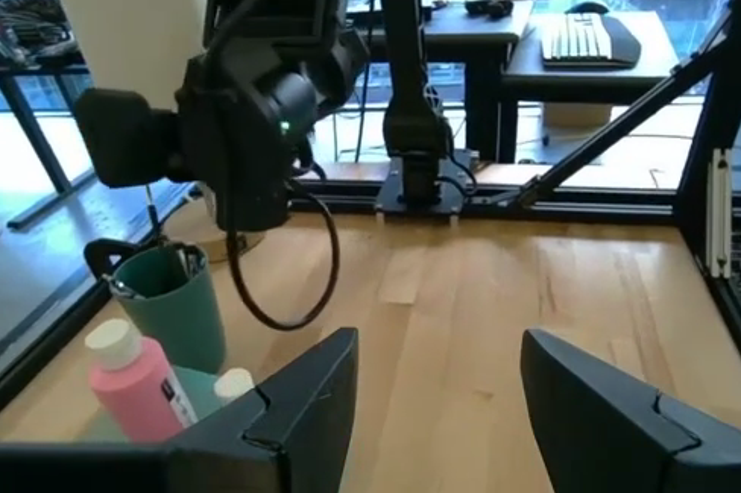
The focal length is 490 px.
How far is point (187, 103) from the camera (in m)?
0.258
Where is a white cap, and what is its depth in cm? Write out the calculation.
Pixel: (113, 340)
Opposite edges: (101, 323), (129, 363)
Size in the image = sqrt((129 - 101)^2 + (363 - 323)^2) = 49 px
Physical size: about 3.3 cm
Distance = focal length * physical size / size in the image = 490 * 3.3 / 49 = 33.0 cm
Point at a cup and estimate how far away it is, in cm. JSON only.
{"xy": [167, 296], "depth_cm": 41.9}
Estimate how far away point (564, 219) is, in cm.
68.2
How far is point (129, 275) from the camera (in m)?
0.459
